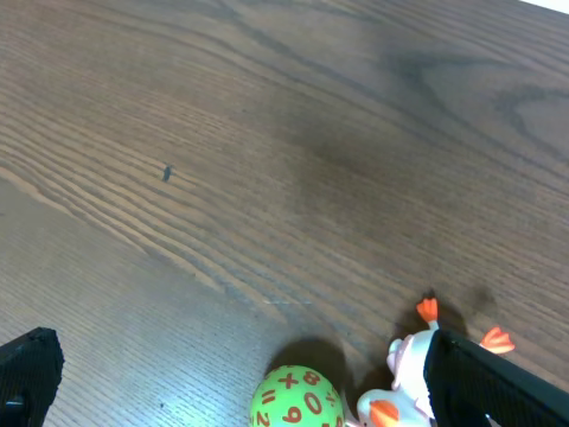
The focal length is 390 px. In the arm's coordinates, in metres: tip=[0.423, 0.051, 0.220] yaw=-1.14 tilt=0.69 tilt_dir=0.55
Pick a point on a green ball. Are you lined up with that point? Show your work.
Green ball: pixel (295, 401)
Where the gripper would land if it went straight down: (261, 318)
Offset right in the picture ≈ 0.024 m
Offset up in the picture ≈ -0.051 m
Picture right, in the arm's axes = (cos(yaw), sin(yaw)) = (cos(-1.14), sin(-1.14)) = (0.418, -0.909)
Picture up, in the arm's axes = (-sin(yaw), cos(yaw)) = (0.909, 0.418)
Move = offset right × picture right + offset up × picture up = 0.024 × (0.418, -0.909) + (-0.051) × (0.909, 0.418) = (-0.036, -0.043) m
Target = tip + move = (0.423, 0.051) + (-0.036, -0.043) = (0.387, 0.008) m
Length of the move = √((-0.036)² + (-0.043)²) = 0.056 m
Lined up (within 0.02 m)? 0.056 ≥ 0.02, so no
